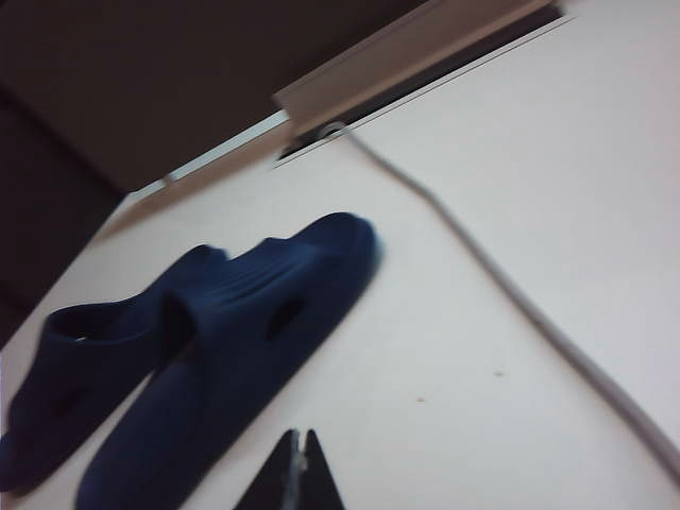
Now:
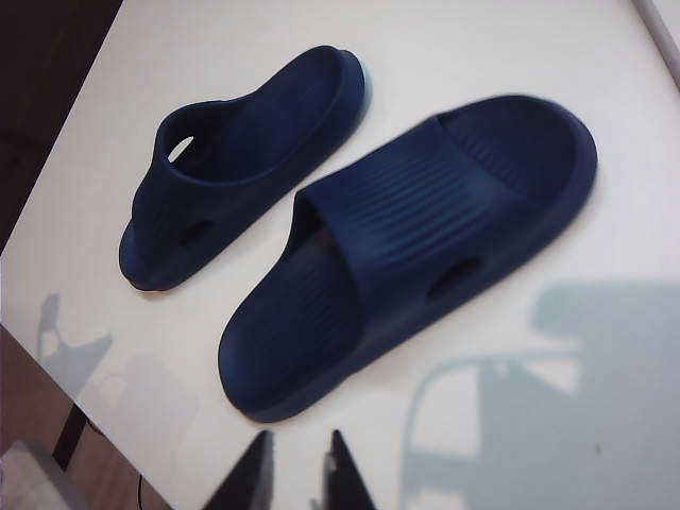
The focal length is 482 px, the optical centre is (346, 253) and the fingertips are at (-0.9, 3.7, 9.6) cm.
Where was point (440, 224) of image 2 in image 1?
[272, 276]
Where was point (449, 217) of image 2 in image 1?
[279, 270]
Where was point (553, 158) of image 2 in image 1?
[346, 233]
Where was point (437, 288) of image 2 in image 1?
[280, 334]
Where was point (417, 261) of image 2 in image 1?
[253, 297]
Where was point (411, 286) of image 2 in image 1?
[251, 319]
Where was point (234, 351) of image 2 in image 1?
[94, 483]
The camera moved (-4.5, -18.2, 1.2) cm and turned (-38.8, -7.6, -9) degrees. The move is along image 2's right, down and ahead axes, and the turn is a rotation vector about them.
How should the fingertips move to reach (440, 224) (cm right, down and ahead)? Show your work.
Same point in image 1: (272, 276)
Lens distortion: small
With the camera's turn undone = (272, 276) rotated by (38.8, 7.6, 9) degrees = (356, -105)
Parallax in y = -105 - 224 = -329 px
Pixels from centre = -105 - 253 = -358 px
Depth = (focal length × move down - pixels from centre × move ahead) / parallax = (482 × (-18.2) - (-358) × 1.2) / (-329) = (-8772.4 - (-429.6)) / (-329) = -8342.8 / (-329) = 25.4 cm
Right of the camera = (x - centre x) × depth / focal length = (440 - 346) × 25.4 / 482 = 5.0 cm
Down from the camera = (y - centre y) × depth / focal length = (224 - 253) × 25.4 / 482 = -1.5 cm
From the fingertips = (right, down, depth) - fingertips = (5.0, -1.5, 25.4) - (-0.9, 3.7, 9.6) = (5.9, -5.2, 15.8) cm
Between the fingers? no
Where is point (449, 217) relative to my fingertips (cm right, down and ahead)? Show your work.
Same point in image 1: (279, 270)
Lens distortion: small
With the camera's turn undone = (279, 270) rotated by (38.8, 7.6, 9) degrees = (366, -113)
Parallax in y = -113 - 217 = -330 px
Pixels from centre = -113 - 253 = -366 px
Depth = (focal length × move down - pixels from centre × move ahead) / parallax = (482 × (-18.2) - (-366) × 1.2) / (-330) = (-8772.4 - (-439.2)) / (-330) = -8333.2 / (-330) = 25.3 cm
Right of the camera = (x - centre x) × depth / focal length = (449 - 346) × 25.3 / 482 = 5.4 cm
Down from the camera = (y - centre y) × depth / focal length = (217 - 253) × 25.3 / 482 = -1.9 cm
From the fingertips = (right, down, depth) - fingertips = (5.4, -1.9, 25.3) - (-0.9, 3.7, 9.6) = (6.3, -5.6, 15.7) cm
Between the fingers? no
